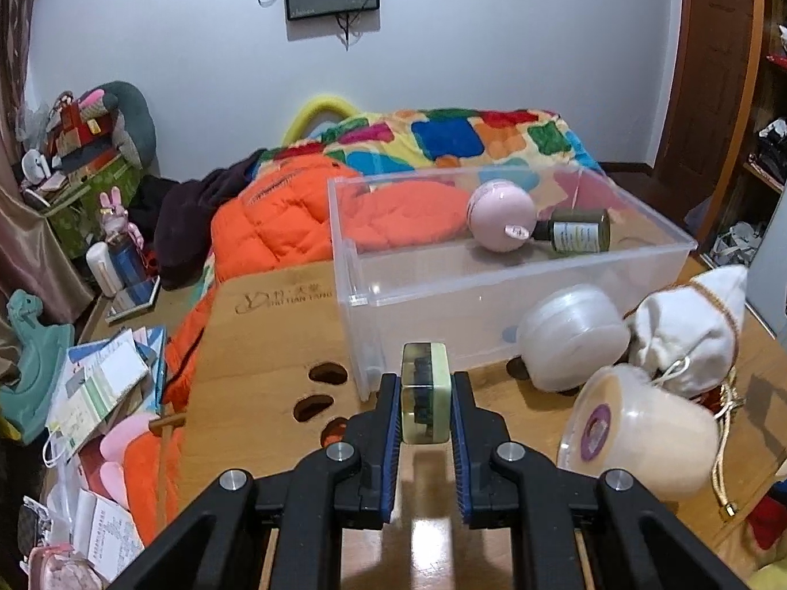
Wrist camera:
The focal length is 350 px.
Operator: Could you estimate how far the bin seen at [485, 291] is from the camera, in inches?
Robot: Approximately 6.9 inches.
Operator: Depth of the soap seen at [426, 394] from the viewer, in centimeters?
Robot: Approximately 10.1 centimeters.
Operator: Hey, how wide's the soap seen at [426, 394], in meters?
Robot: Approximately 0.015 meters.
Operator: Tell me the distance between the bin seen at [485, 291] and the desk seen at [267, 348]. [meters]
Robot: Approximately 0.161 meters.
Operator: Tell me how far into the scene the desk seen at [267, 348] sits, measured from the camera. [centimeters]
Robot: Approximately 23.5 centimeters.
